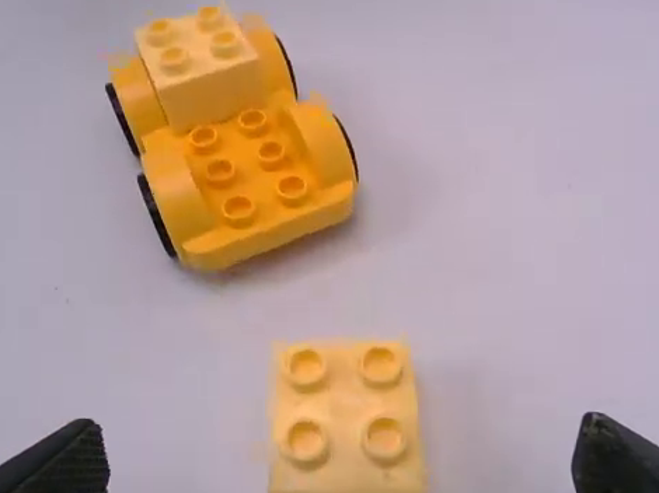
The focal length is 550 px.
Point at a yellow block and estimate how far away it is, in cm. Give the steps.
Position in the image: (253, 182)
Edges: (158, 211), (344, 139)
Span in the image = sqrt((344 - 158)^2 + (211 - 139)^2) = 199 px
True span ≈ 5.6 cm
Distance = focal length * true span / span in the image = 550 * 5.6 / 199 = 15.5 cm
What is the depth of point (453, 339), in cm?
15.2
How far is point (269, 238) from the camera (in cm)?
15.5
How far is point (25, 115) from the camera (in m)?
0.219
